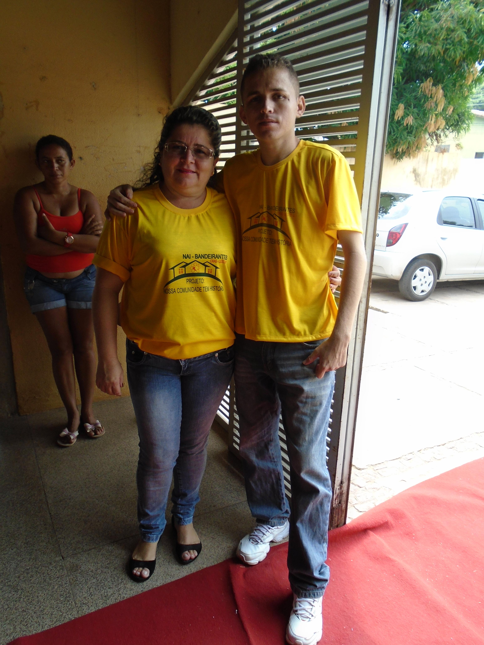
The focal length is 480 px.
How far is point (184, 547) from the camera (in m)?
1.848
